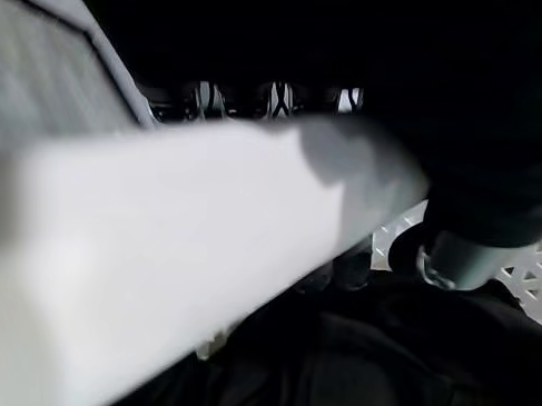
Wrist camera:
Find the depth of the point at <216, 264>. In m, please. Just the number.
0.070
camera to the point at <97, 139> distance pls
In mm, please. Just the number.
66
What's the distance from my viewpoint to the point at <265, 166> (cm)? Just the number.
7.5
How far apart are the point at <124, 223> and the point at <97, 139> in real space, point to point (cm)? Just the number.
1.7
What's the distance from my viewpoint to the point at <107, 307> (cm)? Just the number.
6.1
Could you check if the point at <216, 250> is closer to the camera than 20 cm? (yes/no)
Yes
